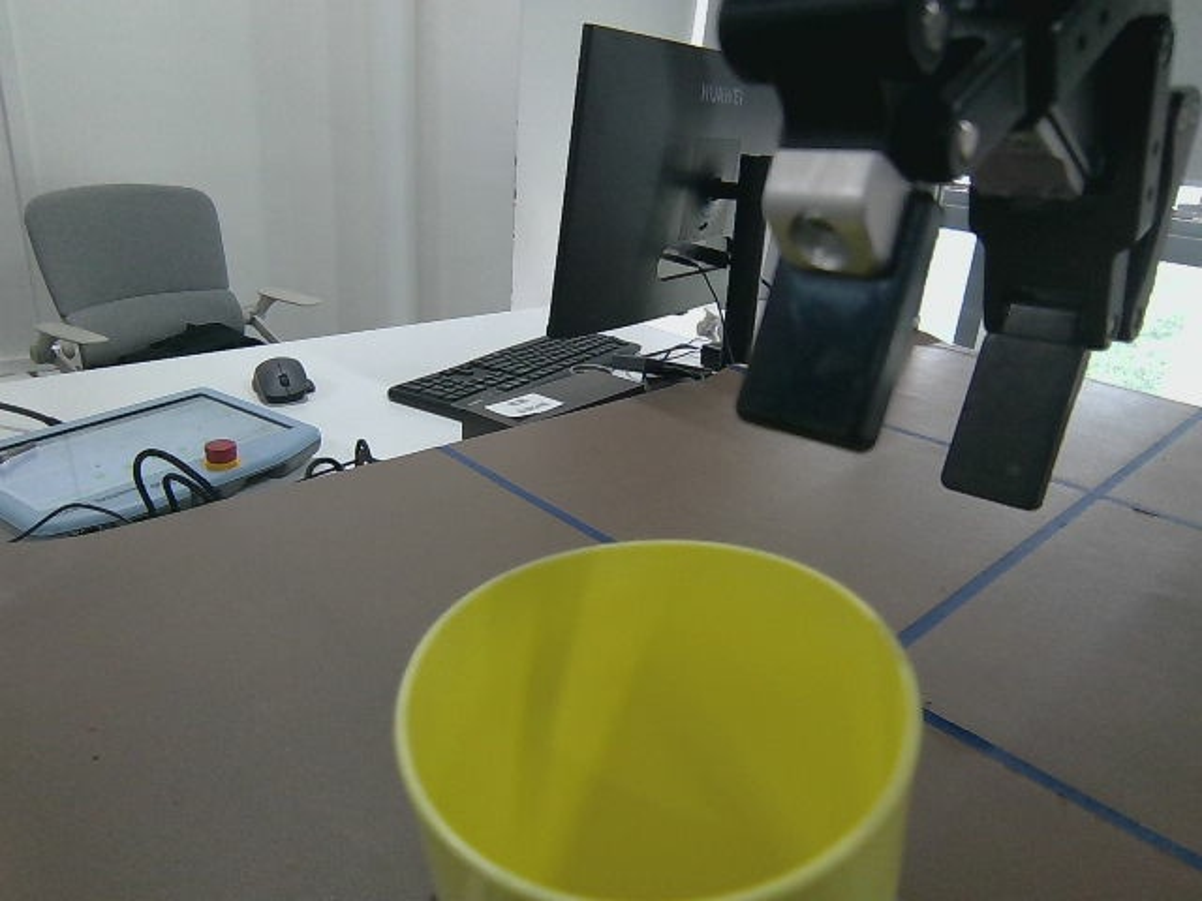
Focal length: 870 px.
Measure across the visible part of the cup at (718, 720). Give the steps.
Actual size: about 7.2 cm
Edges: (395, 720), (921, 720)
Apparent size = 921 - 395 = 526 px
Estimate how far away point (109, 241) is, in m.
1.931
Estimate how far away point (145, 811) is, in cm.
35.7
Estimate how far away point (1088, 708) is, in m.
0.469
